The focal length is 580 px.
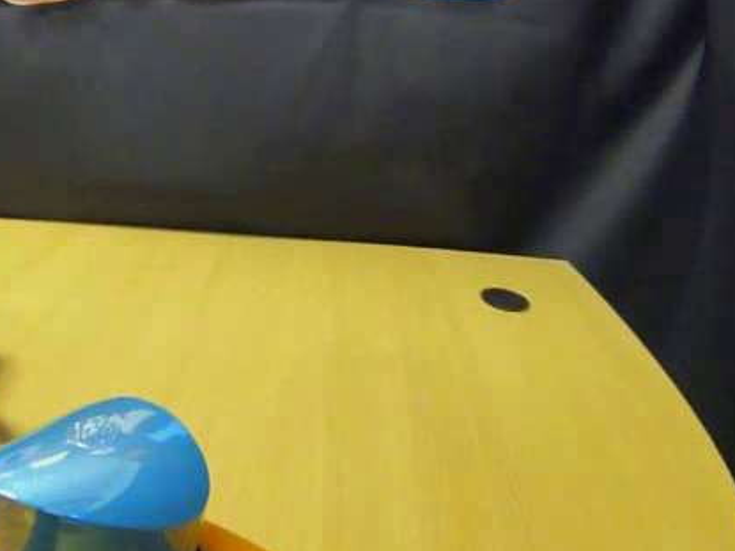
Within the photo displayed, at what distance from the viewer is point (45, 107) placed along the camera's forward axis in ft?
2.05

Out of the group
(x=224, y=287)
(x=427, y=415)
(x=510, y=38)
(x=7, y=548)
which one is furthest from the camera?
(x=510, y=38)

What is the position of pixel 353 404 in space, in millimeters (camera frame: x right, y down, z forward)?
(-6, 111, 431)

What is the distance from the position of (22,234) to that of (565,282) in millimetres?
737

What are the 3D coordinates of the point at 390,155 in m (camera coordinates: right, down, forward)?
(0.038, -0.172, 0.728)

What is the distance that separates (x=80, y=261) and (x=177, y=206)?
17.4 cm

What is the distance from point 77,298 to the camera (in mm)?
511

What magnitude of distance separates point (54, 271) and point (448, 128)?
536mm

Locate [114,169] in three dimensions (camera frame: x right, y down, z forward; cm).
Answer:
(-32.8, -16.4, 68.2)

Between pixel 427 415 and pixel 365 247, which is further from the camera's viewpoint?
pixel 365 247

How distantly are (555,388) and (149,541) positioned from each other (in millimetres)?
462

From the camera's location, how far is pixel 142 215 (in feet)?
2.36

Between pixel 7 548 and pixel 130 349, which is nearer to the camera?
pixel 7 548

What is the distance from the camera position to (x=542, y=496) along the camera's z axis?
36.3 cm

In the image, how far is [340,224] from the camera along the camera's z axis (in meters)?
0.76

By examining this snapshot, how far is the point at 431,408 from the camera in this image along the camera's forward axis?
0.44 meters

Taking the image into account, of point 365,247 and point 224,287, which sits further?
point 365,247

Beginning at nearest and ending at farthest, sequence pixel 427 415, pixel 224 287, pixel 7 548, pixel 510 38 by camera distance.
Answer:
pixel 7 548
pixel 427 415
pixel 224 287
pixel 510 38

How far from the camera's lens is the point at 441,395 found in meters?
0.46

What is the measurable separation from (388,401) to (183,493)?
1.174 feet

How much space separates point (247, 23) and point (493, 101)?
0.34 metres

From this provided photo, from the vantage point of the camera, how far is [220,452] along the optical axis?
351 millimetres

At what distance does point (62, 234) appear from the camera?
661 millimetres
